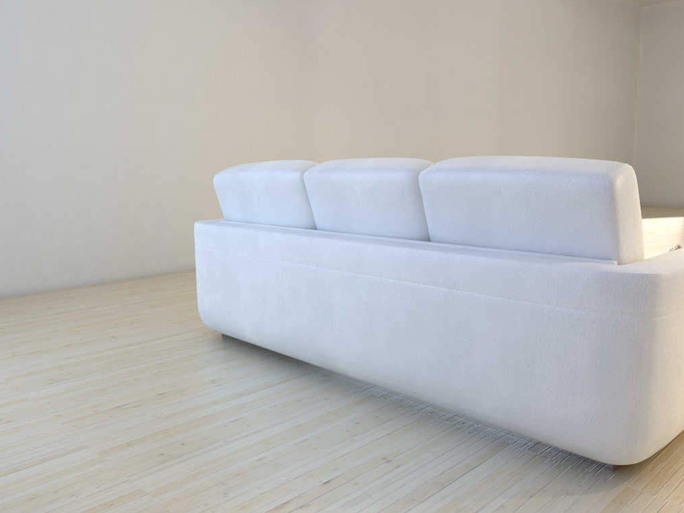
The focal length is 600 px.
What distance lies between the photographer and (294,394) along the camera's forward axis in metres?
2.21

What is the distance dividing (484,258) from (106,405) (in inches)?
55.4

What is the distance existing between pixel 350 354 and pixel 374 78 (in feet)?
14.9

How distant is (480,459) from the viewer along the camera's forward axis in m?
1.72

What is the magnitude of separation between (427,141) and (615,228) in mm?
5461

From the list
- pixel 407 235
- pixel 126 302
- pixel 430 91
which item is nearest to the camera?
pixel 407 235

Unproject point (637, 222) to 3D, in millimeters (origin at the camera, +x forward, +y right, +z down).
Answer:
(1650, 810, -93)

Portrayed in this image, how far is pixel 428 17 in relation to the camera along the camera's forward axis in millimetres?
6666

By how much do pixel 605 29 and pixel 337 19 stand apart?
621 centimetres

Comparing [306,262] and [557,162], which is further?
[306,262]

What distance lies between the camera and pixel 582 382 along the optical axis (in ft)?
5.13

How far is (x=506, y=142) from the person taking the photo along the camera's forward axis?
26.5ft

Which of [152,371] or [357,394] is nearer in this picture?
[357,394]

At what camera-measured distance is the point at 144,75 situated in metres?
4.44

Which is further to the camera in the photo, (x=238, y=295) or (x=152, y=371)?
(x=238, y=295)

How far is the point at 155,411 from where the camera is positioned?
2.08 meters

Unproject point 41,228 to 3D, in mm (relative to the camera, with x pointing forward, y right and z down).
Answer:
(4047, -2029, -187)

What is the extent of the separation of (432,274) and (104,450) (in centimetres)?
112

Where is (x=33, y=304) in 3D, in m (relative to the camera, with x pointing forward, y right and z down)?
(3.72, -1.91, 0.30)

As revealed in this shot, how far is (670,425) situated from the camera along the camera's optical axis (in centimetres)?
158

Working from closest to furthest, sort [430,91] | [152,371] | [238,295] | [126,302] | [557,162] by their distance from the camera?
[557,162] < [152,371] < [238,295] < [126,302] < [430,91]

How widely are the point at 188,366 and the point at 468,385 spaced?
1.25 meters

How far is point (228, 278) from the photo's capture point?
106 inches
